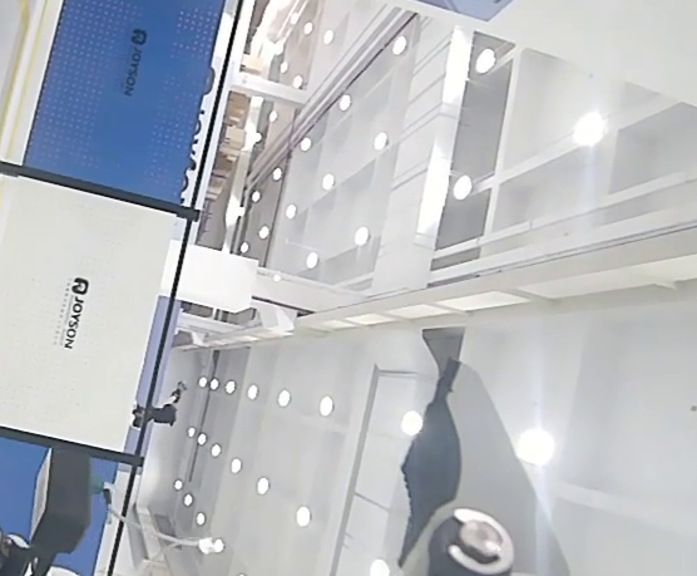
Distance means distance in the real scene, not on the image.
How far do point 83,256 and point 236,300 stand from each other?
2.614 m

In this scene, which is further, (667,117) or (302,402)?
(302,402)

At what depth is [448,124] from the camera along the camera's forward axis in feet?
19.250

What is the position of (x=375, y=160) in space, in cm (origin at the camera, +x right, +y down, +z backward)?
(23.7, -122.5, -627.5)

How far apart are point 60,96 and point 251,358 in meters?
4.388

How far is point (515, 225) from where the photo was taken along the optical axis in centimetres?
533.2

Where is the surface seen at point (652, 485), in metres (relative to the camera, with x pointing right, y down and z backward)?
(2.092, 1.393, -4.873)

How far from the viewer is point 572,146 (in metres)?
5.012

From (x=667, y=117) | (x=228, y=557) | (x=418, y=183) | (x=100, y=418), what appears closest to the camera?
(x=100, y=418)

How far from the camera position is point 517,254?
529.5 cm

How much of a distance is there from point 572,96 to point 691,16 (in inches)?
66.27

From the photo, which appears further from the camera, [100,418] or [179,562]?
[179,562]

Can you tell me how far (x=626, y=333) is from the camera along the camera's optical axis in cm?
528.2

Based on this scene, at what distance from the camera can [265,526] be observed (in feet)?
22.072

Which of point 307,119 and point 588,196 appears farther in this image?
point 307,119

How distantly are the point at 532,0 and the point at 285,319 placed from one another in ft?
12.517

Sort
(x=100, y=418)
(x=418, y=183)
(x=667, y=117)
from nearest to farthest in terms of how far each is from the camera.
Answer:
1. (x=100, y=418)
2. (x=667, y=117)
3. (x=418, y=183)

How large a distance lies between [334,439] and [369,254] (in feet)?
6.347

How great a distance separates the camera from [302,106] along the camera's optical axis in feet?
21.960

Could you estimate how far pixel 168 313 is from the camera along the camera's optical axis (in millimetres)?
3365

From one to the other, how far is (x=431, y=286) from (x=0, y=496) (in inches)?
154.32

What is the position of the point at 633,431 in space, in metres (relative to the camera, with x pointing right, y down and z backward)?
(2.024, 1.053, -5.063)

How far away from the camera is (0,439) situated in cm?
284.7
